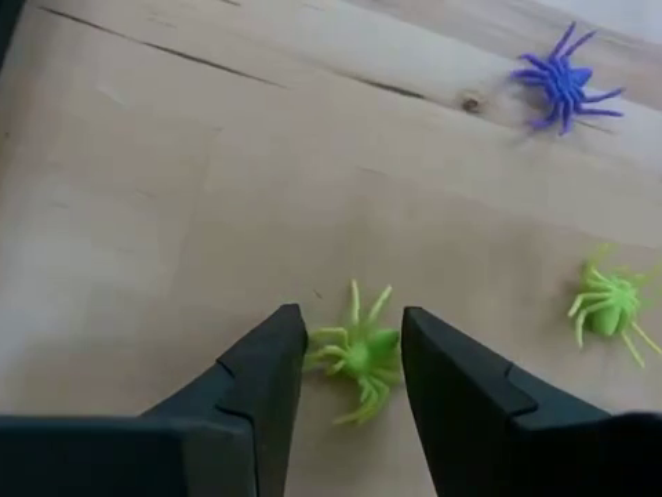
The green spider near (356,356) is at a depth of 10.4 centimeters.
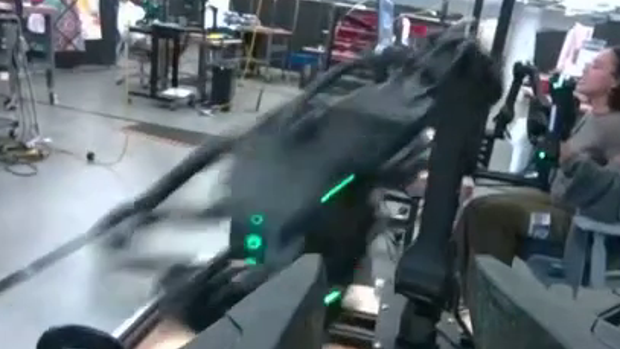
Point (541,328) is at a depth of 6.9 centimeters.
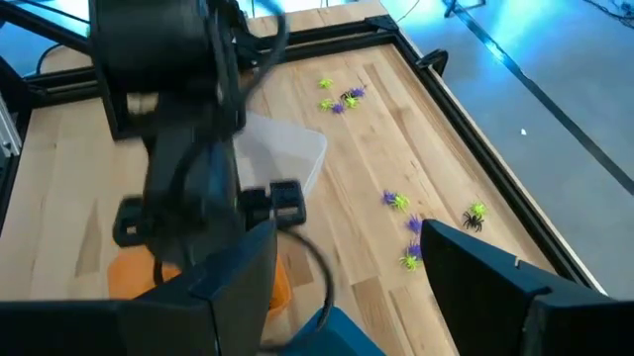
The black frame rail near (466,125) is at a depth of 56.8 centimeters.
